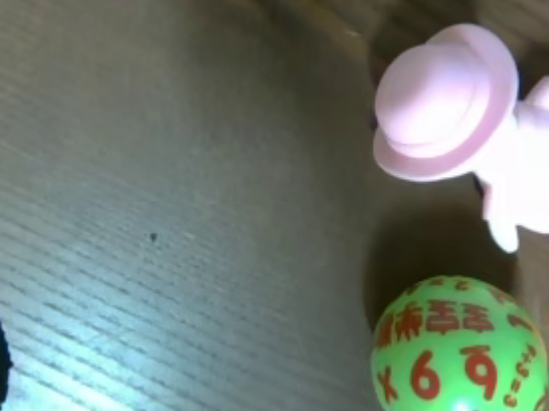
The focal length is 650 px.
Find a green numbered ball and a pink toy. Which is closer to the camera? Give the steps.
Green numbered ball: pixel (460, 350), depth: about 22.2 cm
Pink toy: pixel (540, 150), depth: about 24.9 cm
Compare the depths: 22.2 < 24.9
Closer to the camera: green numbered ball
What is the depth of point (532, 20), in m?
0.294
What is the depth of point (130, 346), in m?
0.265
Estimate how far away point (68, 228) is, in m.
0.263
